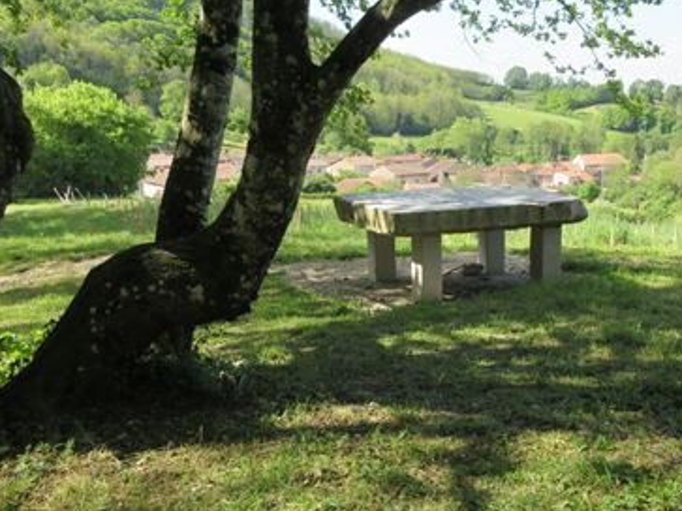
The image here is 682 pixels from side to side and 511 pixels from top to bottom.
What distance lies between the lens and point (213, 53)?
4357 mm

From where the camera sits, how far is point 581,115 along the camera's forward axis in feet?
251

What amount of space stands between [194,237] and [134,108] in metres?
34.2

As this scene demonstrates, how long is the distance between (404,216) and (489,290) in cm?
136

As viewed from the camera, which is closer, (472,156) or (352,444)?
(352,444)

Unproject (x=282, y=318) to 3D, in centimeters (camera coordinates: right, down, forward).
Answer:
(-50, 55, 642)

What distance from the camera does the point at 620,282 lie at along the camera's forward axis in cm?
691

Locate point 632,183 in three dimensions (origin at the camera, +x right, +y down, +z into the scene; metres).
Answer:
(21.34, -5.30, 50.47)

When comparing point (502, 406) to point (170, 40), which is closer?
point (502, 406)

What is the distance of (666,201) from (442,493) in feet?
155

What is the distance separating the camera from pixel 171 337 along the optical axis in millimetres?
4203

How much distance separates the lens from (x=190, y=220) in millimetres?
4404

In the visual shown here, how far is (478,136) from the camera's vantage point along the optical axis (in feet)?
217

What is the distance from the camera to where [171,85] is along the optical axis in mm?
25606

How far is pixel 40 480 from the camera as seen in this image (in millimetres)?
3232

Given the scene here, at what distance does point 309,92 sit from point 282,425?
66.3 inches

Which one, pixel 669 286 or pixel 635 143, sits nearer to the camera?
pixel 669 286

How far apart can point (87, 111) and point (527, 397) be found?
106ft

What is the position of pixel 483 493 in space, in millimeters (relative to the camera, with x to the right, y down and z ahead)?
(582, 964, 2884)

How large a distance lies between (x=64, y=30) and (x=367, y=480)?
344 inches

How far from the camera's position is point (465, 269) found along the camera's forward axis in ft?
26.4

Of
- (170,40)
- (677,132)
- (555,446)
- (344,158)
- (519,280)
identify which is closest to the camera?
(555,446)

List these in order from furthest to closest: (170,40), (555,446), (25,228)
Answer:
(25,228)
(170,40)
(555,446)
